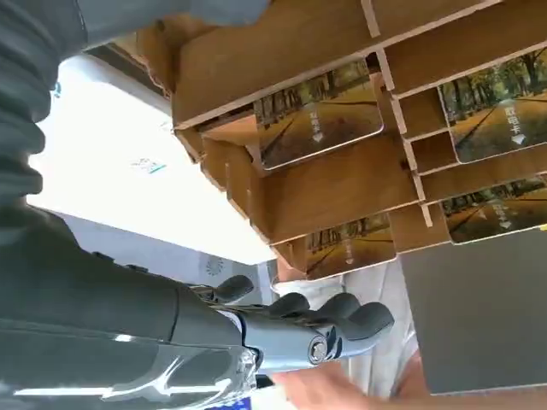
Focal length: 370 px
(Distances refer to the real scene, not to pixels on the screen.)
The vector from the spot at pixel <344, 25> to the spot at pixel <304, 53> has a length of 0.8 inches.
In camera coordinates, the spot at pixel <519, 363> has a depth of 11.6 inches.
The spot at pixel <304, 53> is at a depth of 6.1 inches.
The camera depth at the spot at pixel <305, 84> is 6.2 inches.
